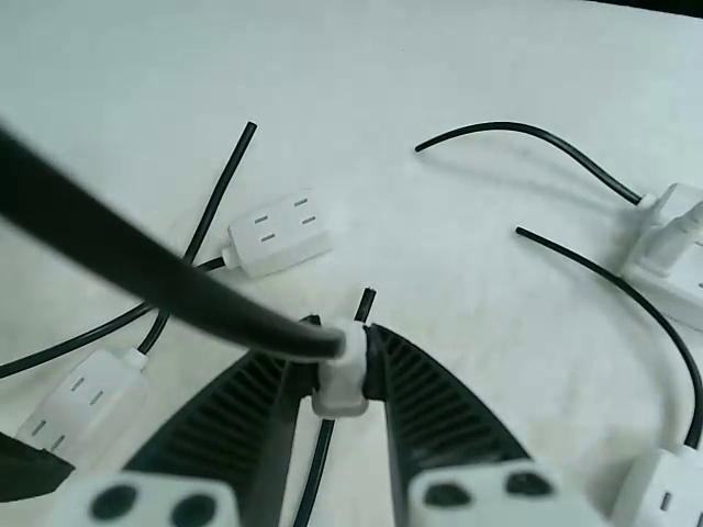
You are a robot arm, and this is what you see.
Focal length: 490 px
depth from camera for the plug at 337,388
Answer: Roughly 12.4 cm from the viewpoint.
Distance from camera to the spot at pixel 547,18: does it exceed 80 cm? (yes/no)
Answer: No
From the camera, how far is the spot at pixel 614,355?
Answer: It's 22.0 cm away.
